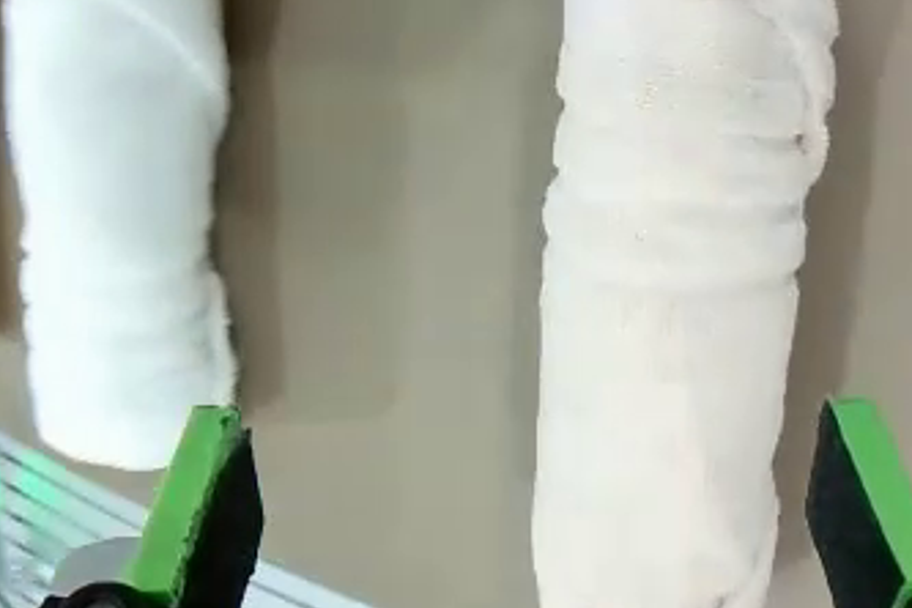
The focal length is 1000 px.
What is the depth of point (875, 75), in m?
0.284
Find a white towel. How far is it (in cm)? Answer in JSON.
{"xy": [697, 56], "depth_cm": 24.3}
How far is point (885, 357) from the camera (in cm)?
29.4
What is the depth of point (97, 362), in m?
0.345
